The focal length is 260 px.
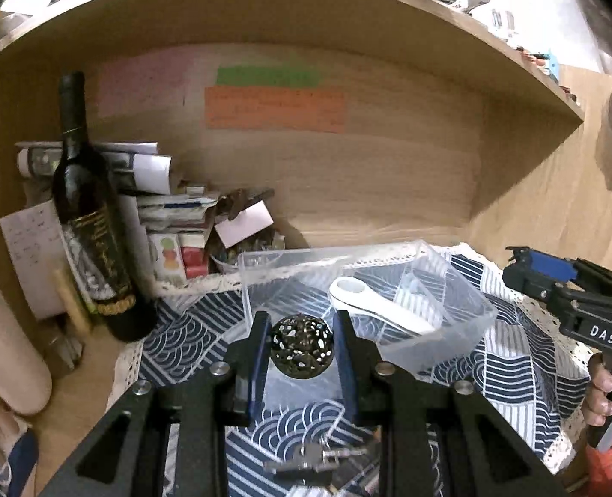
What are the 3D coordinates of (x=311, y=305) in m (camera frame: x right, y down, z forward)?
(0.007, 0.073, 0.333)

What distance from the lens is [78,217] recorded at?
6.39 inches

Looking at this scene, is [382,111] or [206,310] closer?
[206,310]

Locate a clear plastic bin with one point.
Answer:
[260,267]

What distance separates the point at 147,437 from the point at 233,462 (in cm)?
16.5

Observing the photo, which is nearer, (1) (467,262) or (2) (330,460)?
(2) (330,460)

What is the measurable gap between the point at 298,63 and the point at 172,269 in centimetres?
32.5

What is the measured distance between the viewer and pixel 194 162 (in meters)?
0.345

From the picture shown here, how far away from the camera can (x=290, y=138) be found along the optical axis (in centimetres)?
36.0

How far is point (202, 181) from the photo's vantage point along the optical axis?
0.363 meters

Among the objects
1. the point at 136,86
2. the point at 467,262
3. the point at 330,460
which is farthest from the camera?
the point at 467,262

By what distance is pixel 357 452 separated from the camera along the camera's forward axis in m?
0.164

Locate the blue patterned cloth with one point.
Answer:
(517,387)

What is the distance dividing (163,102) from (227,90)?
0.093 m

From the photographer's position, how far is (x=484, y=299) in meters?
0.245

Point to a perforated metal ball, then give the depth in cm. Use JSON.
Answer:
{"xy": [302, 346], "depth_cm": 11.0}

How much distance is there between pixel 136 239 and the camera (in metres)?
0.246

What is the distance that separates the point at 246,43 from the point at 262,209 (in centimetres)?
24.0

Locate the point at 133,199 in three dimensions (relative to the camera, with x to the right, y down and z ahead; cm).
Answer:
(-17.6, -5.1, 22.4)

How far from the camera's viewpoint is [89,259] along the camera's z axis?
18.2cm
